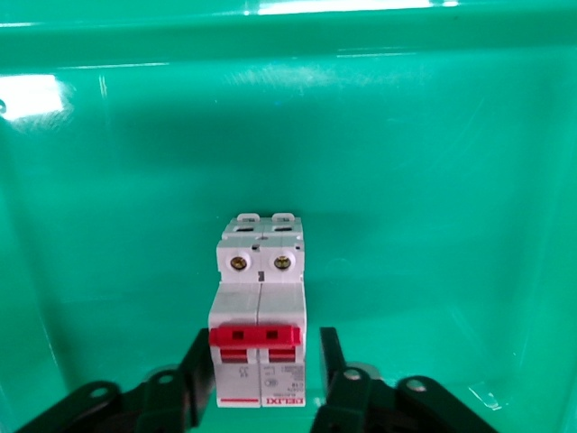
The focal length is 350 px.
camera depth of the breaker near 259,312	13.1 cm
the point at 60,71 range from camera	15.4 cm
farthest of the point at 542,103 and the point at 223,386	the point at 542,103
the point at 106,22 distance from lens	13.5 cm
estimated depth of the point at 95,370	21.3 cm
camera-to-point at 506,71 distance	15.6 cm
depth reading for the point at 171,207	17.8 cm
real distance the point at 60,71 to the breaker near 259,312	13.7 cm
